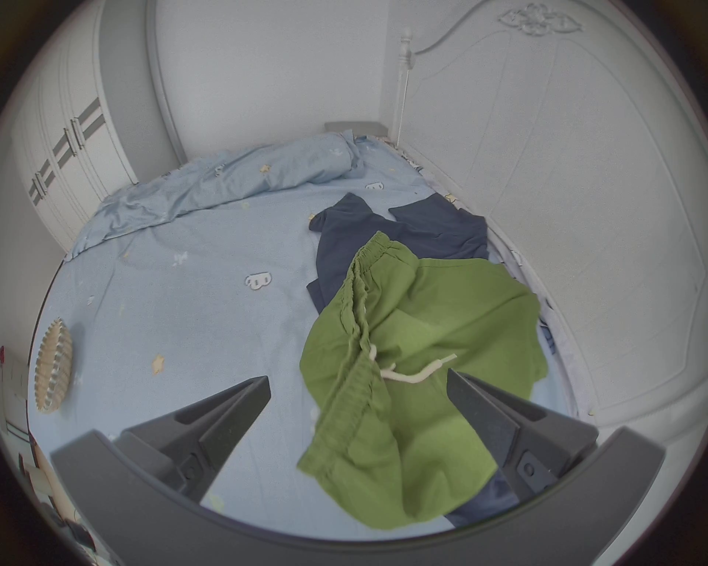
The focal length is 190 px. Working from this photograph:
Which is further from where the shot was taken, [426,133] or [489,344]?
[426,133]

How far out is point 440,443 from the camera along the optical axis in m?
0.15

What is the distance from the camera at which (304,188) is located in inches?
19.91

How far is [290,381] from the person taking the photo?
23.3cm

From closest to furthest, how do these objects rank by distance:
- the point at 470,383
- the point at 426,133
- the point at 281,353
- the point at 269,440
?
the point at 470,383, the point at 269,440, the point at 281,353, the point at 426,133

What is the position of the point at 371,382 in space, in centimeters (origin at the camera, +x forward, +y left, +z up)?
(16.2, -1.8, -9.1)

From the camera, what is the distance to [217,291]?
309 millimetres

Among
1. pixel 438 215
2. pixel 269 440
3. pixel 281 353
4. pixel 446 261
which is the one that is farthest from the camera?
pixel 438 215

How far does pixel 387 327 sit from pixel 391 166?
0.62m

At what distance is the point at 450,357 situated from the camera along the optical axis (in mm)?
212

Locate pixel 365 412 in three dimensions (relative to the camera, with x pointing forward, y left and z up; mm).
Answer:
(150, -13, -115)

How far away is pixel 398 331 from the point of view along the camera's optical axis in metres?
0.22

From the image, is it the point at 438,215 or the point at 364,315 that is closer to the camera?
the point at 364,315

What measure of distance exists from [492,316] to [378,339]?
0.568ft

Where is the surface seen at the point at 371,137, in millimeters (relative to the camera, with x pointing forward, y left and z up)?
(817, -100, 738)

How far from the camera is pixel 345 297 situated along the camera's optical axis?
230mm

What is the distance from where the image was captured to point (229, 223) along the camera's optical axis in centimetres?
42.2

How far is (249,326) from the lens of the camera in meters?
0.28

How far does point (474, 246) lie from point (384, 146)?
670 millimetres

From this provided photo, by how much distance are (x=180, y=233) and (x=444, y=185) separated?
820mm

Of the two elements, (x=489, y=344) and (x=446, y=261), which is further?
(x=446, y=261)

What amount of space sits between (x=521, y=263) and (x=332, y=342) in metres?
0.43

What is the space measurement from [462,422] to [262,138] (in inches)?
68.95
